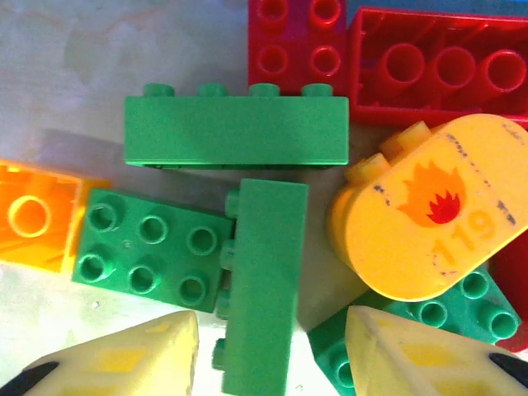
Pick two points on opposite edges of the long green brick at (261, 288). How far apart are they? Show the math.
True size ~ 1.9 cm
Endpoints: (231, 285), (297, 292)
Apparent size = sqrt((297 - 231)**2 + (292 - 285)**2) = 66 px
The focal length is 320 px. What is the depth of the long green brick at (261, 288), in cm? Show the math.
Distance from the camera = focal length * true size / apparent size = 320 * 1.9 / 66 = 9.2 cm
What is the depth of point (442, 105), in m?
0.102
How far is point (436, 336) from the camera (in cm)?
7.1
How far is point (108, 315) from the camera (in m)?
0.124
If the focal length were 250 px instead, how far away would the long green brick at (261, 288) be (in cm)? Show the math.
Distance from the camera = focal length * true size / apparent size = 250 * 1.9 / 66 = 7.2 cm
